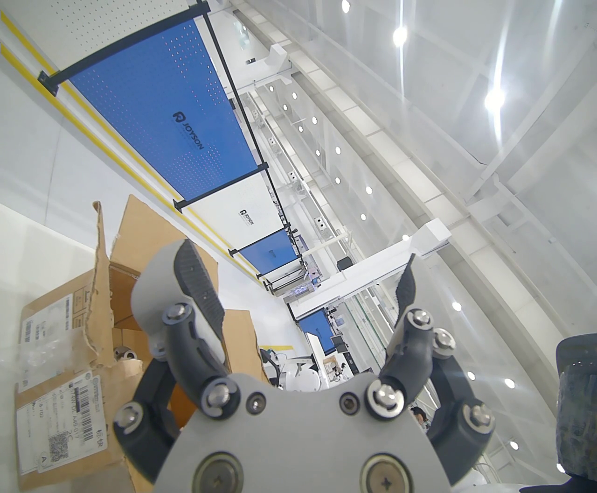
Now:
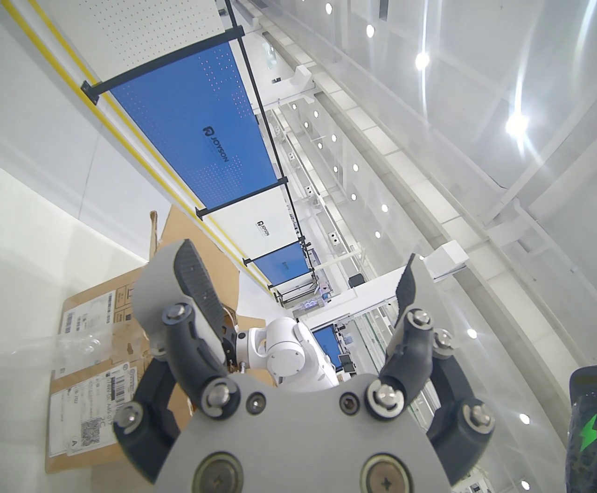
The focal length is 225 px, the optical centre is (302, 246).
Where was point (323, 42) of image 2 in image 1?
[298, 19]
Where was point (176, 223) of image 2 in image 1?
[137, 215]
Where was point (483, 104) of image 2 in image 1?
[461, 80]
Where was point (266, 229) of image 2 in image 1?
[249, 218]
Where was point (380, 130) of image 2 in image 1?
[361, 110]
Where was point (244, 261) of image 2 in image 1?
[230, 252]
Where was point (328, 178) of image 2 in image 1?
[310, 162]
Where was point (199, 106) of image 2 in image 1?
[167, 90]
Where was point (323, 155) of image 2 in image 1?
[304, 138]
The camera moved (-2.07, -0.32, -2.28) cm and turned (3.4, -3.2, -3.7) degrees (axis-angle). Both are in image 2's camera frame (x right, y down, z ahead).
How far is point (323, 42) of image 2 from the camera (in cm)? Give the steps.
Same point in image 1: (298, 19)
Lens distortion: too large to triangulate
Estimated depth ≈ 690.6 cm
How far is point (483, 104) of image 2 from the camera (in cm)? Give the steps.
Same point in image 1: (461, 80)
Lens distortion: too large to triangulate
Estimated depth ≈ 356.9 cm
